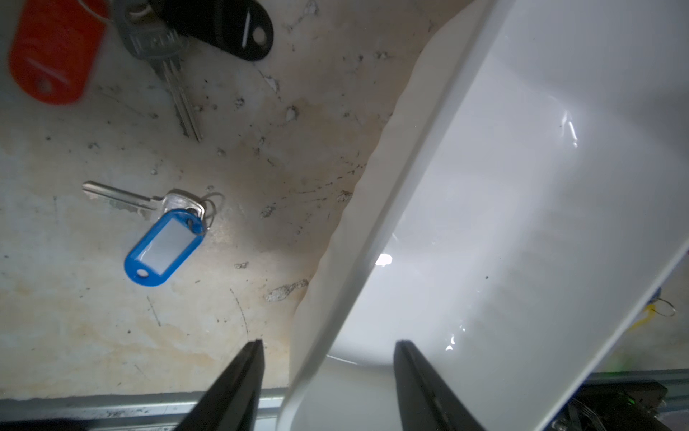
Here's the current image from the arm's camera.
Input: What's the depth of point (72, 24) in this frame? Reply in plain English.
Output: In this image, the depth of point (72, 24) is roughly 3.8 inches.
Input: Which of these is closer to the viewer: point (78, 82) or point (546, 177)? Reply in plain English.
Output: Comparing point (78, 82) and point (546, 177), the smaller distance from the camera belongs to point (78, 82).
Input: What's nearer the camera in this picture, point (51, 69) or point (127, 276)? Reply in plain English.
Output: Looking at point (51, 69) and point (127, 276), what sits nearer the lens is point (51, 69).
Input: which is nearer, point (612, 411) or point (168, 204)
Reply in plain English.
Output: Between point (612, 411) and point (168, 204), the one closer to the camera is point (168, 204).
